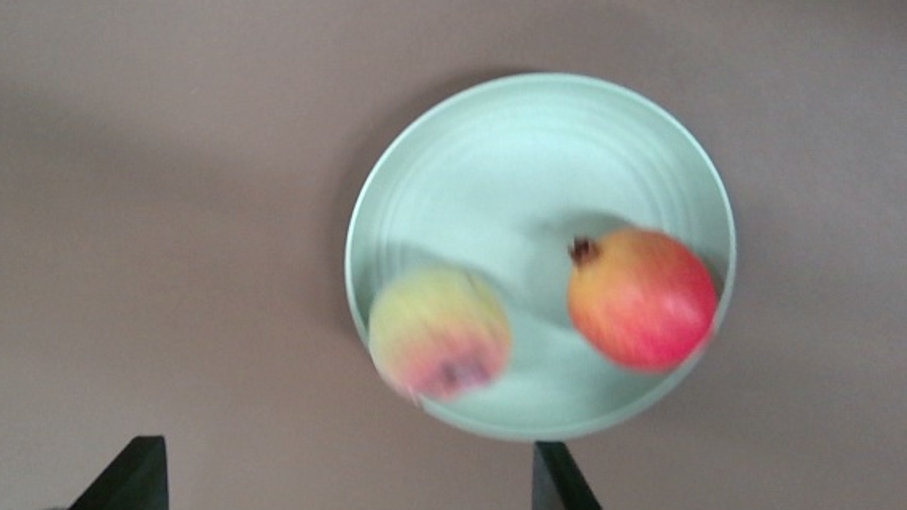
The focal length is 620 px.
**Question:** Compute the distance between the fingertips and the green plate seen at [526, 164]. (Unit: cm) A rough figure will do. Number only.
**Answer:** 24

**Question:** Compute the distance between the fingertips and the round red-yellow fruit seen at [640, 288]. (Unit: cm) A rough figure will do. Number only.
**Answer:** 21

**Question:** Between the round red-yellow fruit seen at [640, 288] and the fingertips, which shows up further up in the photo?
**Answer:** the round red-yellow fruit seen at [640, 288]

